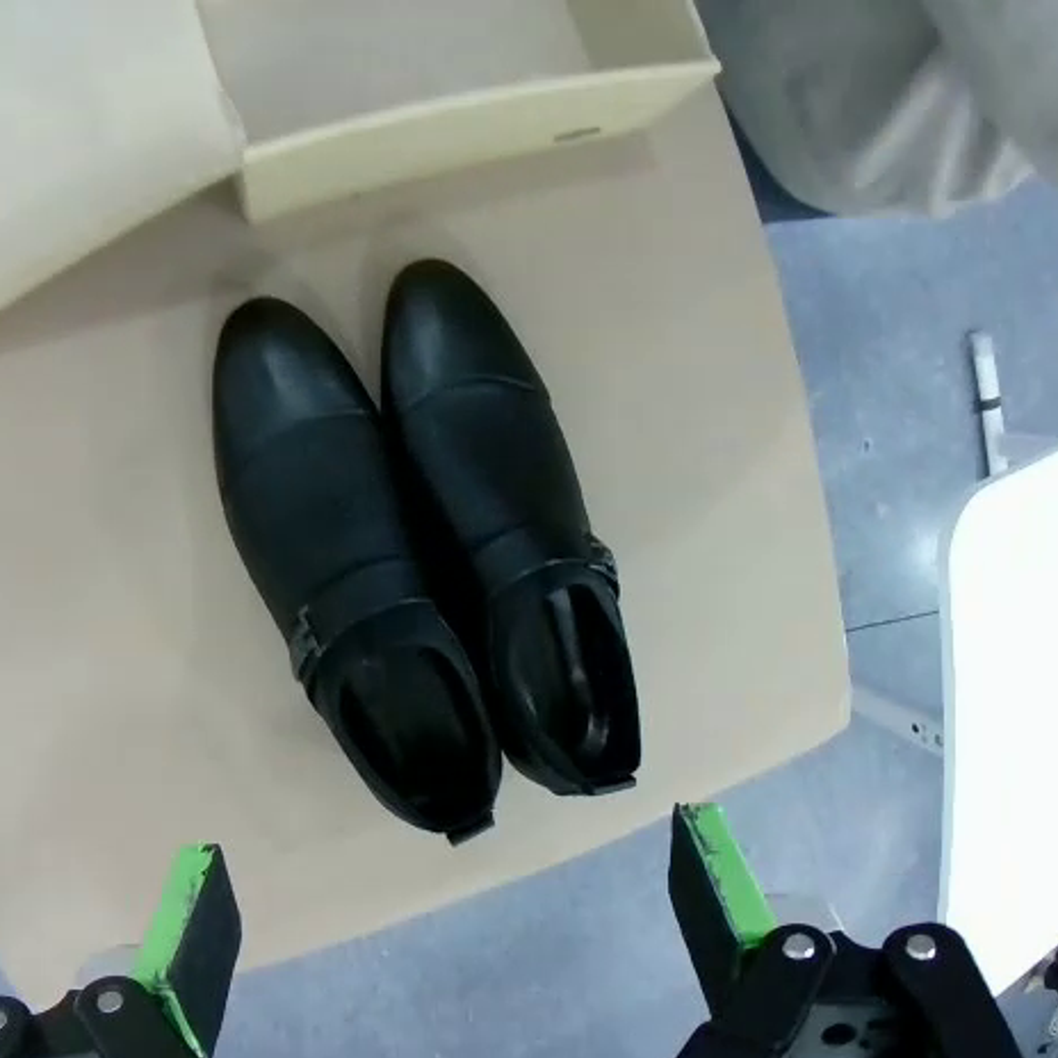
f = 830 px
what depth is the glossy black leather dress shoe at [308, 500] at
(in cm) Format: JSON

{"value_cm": 36.4}

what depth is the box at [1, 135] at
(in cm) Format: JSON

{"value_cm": 34.5}

